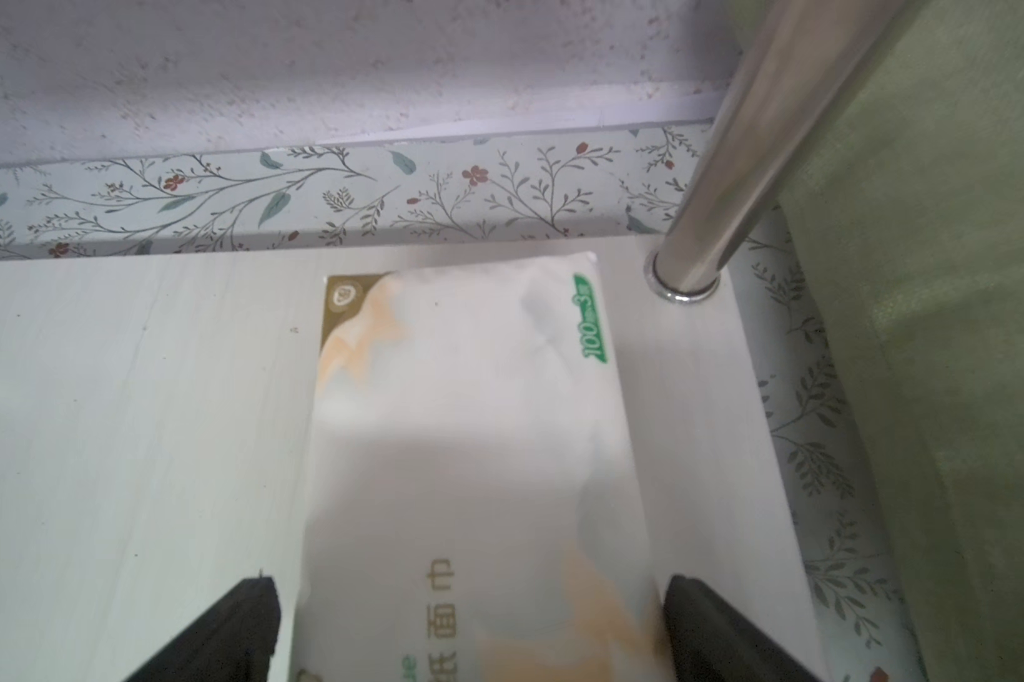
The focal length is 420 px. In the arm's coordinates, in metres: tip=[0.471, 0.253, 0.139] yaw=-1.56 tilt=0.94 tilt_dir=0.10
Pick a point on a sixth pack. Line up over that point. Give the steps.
Sixth pack: pixel (473, 422)
Spot straight below the gripper: (472, 607)
Offset right in the image: about 0.000 m
Offset up in the image: about 0.038 m
Image right, in the arm's axes = (cos(yaw), sin(yaw)) = (cos(-1.56), sin(-1.56)) = (0.011, -1.000)
Image up, in the arm's axes = (-sin(yaw), cos(yaw)) = (1.000, 0.011)
Move = offset right * image right + offset up * image up = 0.000 * (0.011, -1.000) + 0.038 * (1.000, 0.011) = (0.038, 0.000) m
Goal = tip + move = (0.471, 0.253) + (0.038, 0.000) = (0.509, 0.253) m
Distance to move = sqrt(0.038^2 + 0.000^2) = 0.038 m
Lined up to begin with (within 0.02 m)? 0.038 >= 0.02, so no
